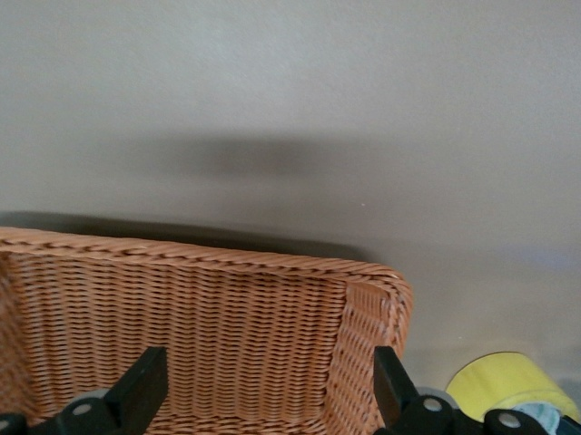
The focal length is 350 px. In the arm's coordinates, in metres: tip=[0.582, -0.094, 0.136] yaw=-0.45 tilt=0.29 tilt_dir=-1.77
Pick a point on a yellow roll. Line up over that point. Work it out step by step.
Yellow roll: at (503, 380)
Spot straight below the gripper: (269, 268)
Error right in the image ≈ 0.218 m
Error up in the image ≈ -0.150 m
Image right, in the arm's axes = (cos(yaw), sin(yaw)) = (cos(-0.45), sin(-0.45)) = (0.900, -0.435)
Image up, in the arm's axes = (-sin(yaw), cos(yaw)) = (0.435, 0.900)
Move = error right × image right + error up × image up = 0.218 × (0.900, -0.435) + (-0.150) × (0.435, 0.900) = (0.131, -0.230) m
Goal = tip + move = (0.582, -0.094) + (0.131, -0.230) = (0.713, -0.324) m
Distance to move = √(0.131² + (-0.230)²) = 0.265 m
Lined up before moving (within 0.02 m)? 0.265 ≥ 0.02, so no
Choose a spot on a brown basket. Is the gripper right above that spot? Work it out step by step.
Brown basket: at (269, 335)
Spot straight below the gripper: (269, 268)
Error right in the image ≈ -0.004 m
Error up in the image ≈ -0.097 m
Image right, in the arm's axes = (cos(yaw), sin(yaw)) = (cos(-0.45), sin(-0.45)) = (0.900, -0.435)
Image up, in the arm's axes = (-sin(yaw), cos(yaw)) = (0.435, 0.900)
Move = error right × image right + error up × image up = -0.004 × (0.900, -0.435) + (-0.097) × (0.435, 0.900) = (-0.046, -0.086) m
Goal = tip + move = (0.582, -0.094) + (-0.046, -0.086) = (0.536, -0.180) m
Distance to move = √((-0.046)² + (-0.086)²) = 0.098 m
Lined up (within 0.02 m)? 0.098 ≥ 0.02, so no
